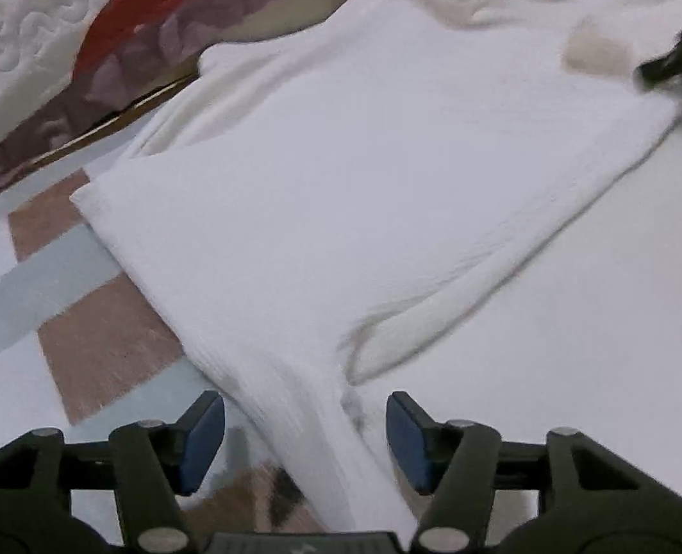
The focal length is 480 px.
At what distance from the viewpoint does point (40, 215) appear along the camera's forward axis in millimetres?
260

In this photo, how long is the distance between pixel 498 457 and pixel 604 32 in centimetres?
47.3

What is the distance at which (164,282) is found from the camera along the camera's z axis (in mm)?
207

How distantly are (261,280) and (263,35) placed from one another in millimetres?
311

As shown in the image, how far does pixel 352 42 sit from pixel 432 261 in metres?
0.231

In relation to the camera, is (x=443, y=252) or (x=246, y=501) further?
(x=443, y=252)

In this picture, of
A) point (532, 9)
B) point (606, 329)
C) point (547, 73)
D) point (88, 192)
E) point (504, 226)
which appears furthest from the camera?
point (532, 9)

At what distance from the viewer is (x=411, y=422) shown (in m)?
0.117

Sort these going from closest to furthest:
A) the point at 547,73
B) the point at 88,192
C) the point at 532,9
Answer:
1. the point at 88,192
2. the point at 547,73
3. the point at 532,9

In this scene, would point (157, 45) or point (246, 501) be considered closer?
point (246, 501)

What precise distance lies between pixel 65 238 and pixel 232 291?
0.118 metres

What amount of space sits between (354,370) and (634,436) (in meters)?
0.110

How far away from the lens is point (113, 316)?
7.99 inches

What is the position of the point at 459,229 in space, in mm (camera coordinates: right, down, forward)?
(54, -22, 215)

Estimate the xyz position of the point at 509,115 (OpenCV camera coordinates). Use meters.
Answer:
(0.105, -0.100, 0.274)

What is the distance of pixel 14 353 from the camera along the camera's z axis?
0.191 metres

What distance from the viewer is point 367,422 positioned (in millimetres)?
160

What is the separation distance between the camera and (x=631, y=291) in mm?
187

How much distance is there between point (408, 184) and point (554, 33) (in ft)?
0.911

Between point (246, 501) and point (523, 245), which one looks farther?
point (523, 245)

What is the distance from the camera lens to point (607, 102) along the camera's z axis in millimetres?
288

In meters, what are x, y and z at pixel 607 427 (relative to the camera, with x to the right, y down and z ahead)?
(0.098, 0.053, 0.151)

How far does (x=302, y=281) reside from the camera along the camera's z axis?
0.202 metres
